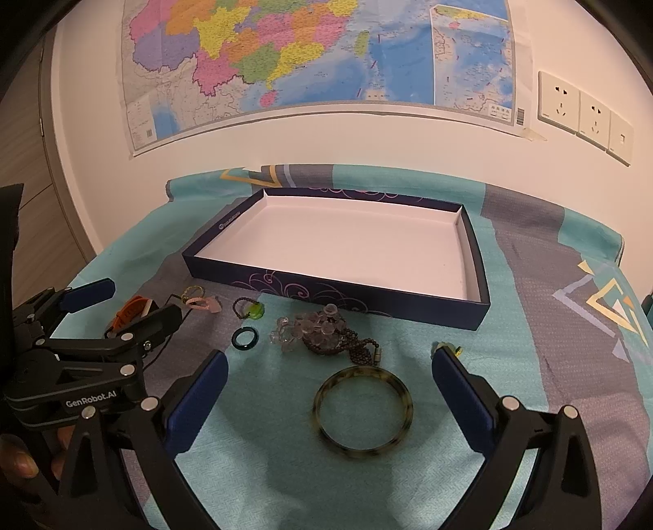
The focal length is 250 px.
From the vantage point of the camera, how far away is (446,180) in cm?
34.3

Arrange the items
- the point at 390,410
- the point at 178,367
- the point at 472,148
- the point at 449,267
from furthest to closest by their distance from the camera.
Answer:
the point at 472,148, the point at 449,267, the point at 178,367, the point at 390,410

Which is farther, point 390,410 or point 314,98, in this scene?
point 314,98

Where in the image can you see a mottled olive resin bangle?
(362,412)

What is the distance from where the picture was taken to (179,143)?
1.484 feet

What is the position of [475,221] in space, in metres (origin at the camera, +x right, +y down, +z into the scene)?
(0.209, -0.086, 0.304)

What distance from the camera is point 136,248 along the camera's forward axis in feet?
1.09

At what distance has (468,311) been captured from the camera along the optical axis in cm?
16.8

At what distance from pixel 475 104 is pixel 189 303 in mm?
468

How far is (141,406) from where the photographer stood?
0.06m

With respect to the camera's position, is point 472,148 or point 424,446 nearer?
point 424,446

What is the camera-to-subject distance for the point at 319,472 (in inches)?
4.48

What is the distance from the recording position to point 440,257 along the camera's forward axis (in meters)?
0.26

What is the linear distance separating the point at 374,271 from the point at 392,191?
201mm

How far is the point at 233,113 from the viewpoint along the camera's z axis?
1.255 ft

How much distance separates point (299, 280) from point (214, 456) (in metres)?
0.15

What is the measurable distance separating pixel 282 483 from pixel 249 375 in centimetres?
8.3

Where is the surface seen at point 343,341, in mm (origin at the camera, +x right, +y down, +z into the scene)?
(11, 44, 180)
